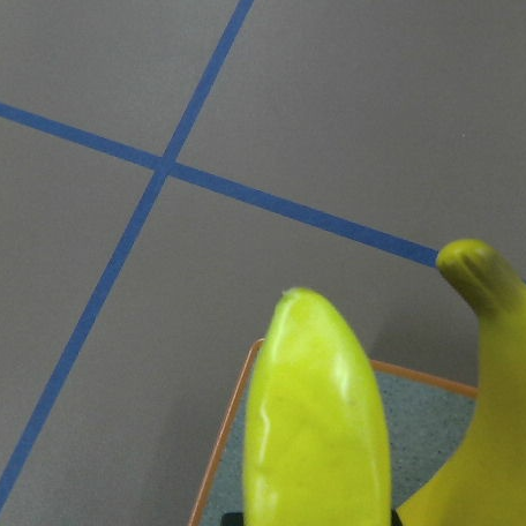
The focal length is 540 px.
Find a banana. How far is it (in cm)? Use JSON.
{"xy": [316, 445], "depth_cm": 12.6}
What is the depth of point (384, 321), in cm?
29.1
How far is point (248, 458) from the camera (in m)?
0.132
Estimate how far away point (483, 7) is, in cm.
33.0
